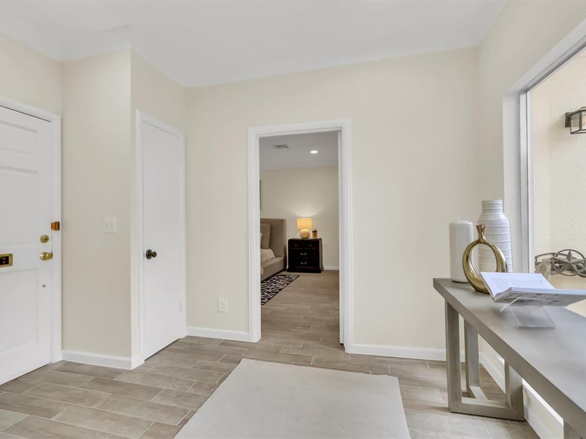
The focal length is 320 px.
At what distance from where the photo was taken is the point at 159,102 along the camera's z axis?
9.22ft

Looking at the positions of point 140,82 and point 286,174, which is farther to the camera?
point 286,174

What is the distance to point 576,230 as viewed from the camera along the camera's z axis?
5.23 feet

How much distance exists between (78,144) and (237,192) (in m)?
1.36

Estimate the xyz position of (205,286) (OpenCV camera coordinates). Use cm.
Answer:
(-87, 67, 312)

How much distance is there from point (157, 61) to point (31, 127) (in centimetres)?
112

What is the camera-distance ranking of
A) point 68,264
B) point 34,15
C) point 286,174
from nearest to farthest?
1. point 34,15
2. point 68,264
3. point 286,174

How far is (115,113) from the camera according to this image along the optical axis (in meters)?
2.47

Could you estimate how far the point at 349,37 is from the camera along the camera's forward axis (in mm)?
2508

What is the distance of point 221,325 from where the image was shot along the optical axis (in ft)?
10.1

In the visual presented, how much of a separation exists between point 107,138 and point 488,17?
294 cm

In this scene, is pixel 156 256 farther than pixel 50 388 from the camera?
Yes

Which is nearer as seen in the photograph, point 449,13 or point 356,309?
point 449,13

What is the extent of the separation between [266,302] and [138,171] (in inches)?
103

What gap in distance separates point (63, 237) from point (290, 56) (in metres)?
2.45

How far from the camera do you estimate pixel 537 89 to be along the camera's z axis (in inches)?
77.5

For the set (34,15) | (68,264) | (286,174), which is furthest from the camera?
(286,174)

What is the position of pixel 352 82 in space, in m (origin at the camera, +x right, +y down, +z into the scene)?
(0.52, -1.19, 2.78)

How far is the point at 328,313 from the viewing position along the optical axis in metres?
3.89

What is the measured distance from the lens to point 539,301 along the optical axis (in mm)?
1173

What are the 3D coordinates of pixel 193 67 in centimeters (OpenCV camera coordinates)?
(-91, -140, 290)

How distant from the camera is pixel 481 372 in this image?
2443 mm

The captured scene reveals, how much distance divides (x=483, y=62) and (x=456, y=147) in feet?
2.09
